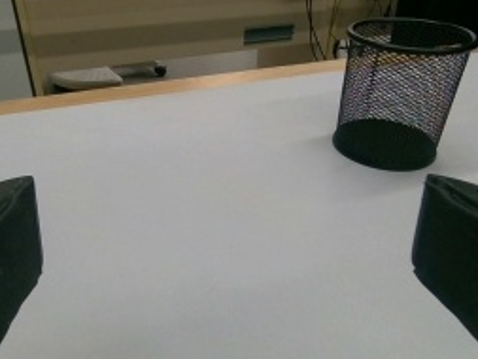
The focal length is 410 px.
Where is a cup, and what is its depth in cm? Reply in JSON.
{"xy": [401, 91], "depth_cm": 29.5}
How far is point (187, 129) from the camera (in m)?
0.395
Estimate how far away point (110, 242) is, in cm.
26.2
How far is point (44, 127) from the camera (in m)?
0.406
